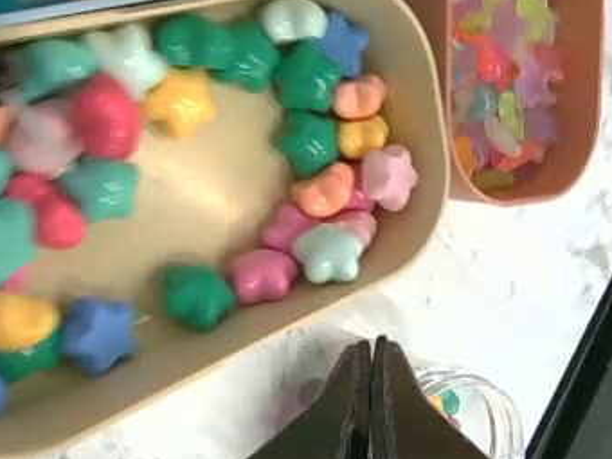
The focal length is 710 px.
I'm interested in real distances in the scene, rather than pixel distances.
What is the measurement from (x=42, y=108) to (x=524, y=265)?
0.827 feet

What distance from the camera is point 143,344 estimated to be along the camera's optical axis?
22.7 centimetres

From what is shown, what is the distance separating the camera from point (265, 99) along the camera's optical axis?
253 mm

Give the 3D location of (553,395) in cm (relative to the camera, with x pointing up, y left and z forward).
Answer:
(-9.7, -14.5, 39.8)

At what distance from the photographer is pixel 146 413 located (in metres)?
0.246

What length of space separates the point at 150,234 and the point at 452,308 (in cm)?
15.9

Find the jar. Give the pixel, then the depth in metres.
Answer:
(474, 407), 0.347 metres

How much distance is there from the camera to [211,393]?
0.260 meters

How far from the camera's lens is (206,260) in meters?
0.245

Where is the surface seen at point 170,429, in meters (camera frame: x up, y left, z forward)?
(-0.071, 0.048, 0.251)

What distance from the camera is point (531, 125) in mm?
315

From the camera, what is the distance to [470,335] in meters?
0.342

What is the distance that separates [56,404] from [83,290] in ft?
0.117

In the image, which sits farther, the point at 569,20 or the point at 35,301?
the point at 569,20

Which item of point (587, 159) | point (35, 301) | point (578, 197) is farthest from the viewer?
point (578, 197)

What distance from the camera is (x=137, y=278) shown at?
0.231m

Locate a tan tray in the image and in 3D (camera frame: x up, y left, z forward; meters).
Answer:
(414,87), at (0.051, -0.039, 0.254)

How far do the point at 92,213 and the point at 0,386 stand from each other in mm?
53
